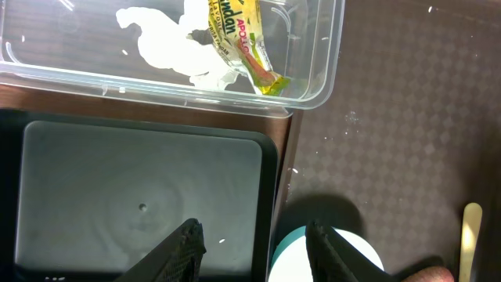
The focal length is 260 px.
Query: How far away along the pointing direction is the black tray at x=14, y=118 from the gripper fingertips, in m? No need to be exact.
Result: approx. 0.15 m
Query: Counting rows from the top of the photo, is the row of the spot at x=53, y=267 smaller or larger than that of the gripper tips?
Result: larger
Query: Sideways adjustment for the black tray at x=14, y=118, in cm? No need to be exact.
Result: left 22 cm
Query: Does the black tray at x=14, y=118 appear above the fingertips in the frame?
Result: yes
